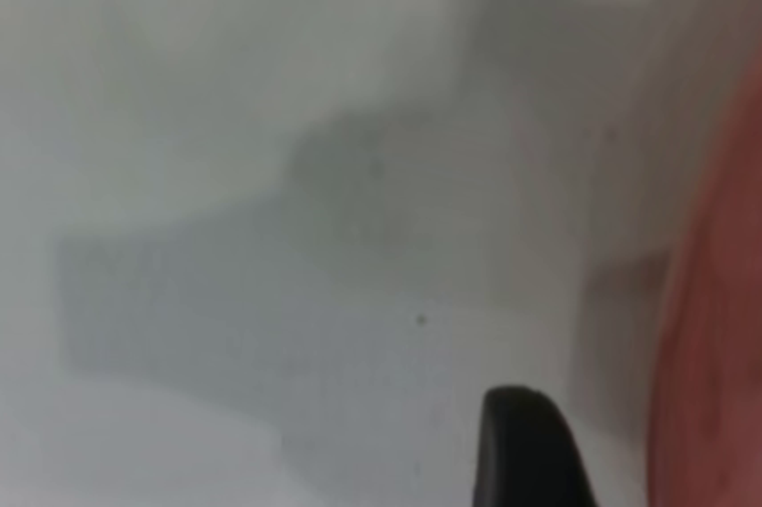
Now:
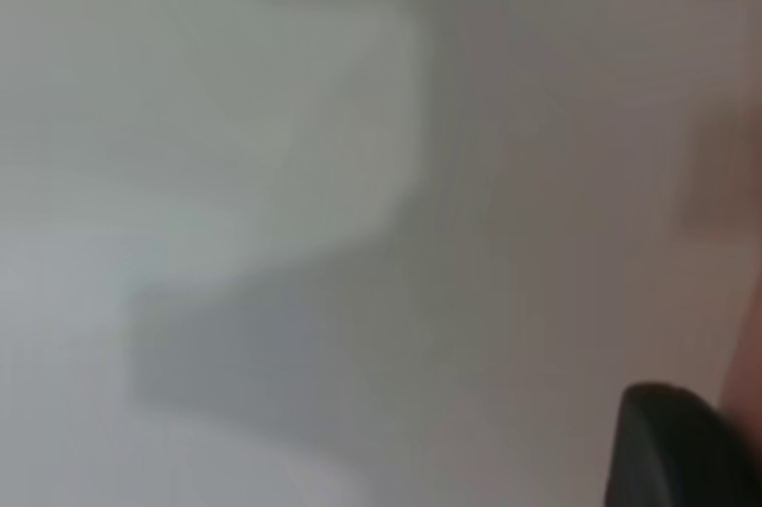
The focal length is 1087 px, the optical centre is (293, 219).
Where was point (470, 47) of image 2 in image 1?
out of view
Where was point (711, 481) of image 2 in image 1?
on the gripper
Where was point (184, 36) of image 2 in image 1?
out of view
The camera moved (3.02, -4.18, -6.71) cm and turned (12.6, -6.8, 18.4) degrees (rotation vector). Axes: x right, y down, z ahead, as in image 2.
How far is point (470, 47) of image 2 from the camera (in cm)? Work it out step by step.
Same point in image 1: out of view, so can't triangulate
Estimated depth ≈ 18.2 cm
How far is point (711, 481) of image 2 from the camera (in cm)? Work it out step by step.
Same point in image 1: it moves with the camera, so can't triangulate
Estimated depth ≈ 10.4 cm
